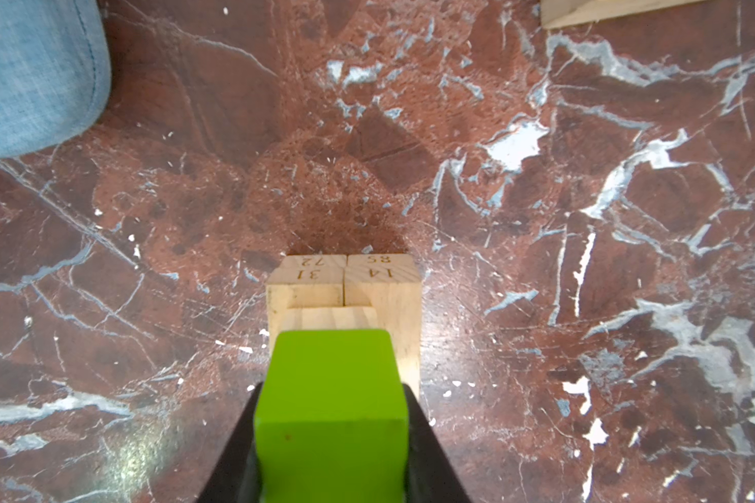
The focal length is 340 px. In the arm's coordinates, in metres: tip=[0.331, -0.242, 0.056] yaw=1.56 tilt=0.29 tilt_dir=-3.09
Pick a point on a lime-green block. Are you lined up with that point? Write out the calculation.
Lime-green block: at (332, 413)
Spot straight below the gripper: (339, 408)
Offset right in the image ≈ -0.001 m
Offset up in the image ≈ 0.018 m
Image right, in the arm's axes = (cos(yaw), sin(yaw)) = (cos(1.56), sin(1.56)) = (0.011, 1.000)
Image up, in the arm's axes = (-sin(yaw), cos(yaw)) = (-1.000, 0.011)
Move = offset right × image right + offset up × image up = -0.001 × (0.011, 1.000) + 0.018 × (-1.000, 0.011) = (-0.018, -0.001) m
New position = tip + move = (0.331, -0.242) + (-0.018, -0.001) = (0.313, -0.243) m
Length of the move = √((-0.018)² + (-0.001)²) = 0.018 m
Lined up (within 0.02 m)? 0.018 < 0.02, so yes
